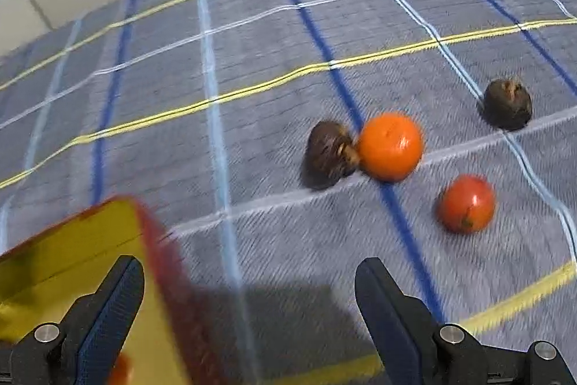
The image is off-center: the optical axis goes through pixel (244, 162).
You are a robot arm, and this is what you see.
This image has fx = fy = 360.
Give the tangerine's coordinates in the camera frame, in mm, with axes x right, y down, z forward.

(82, -12, 191)

